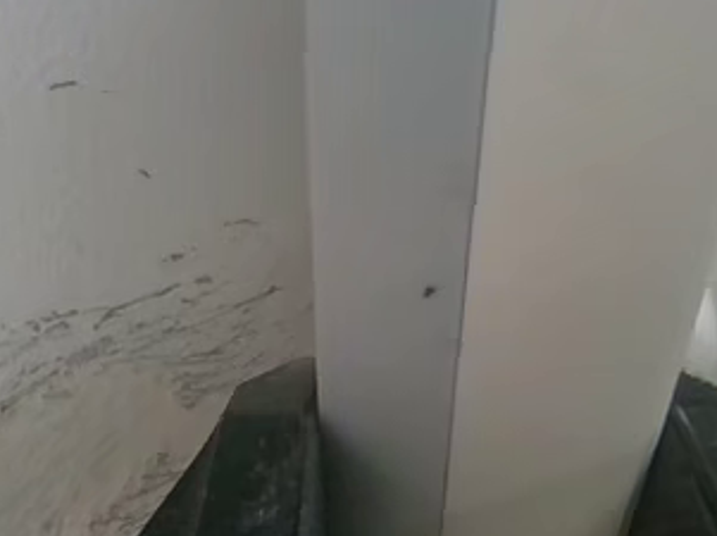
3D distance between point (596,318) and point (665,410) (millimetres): 13
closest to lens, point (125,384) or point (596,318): point (596,318)
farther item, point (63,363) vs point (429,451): point (63,363)
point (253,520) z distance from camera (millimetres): 68
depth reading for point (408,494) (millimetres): 75
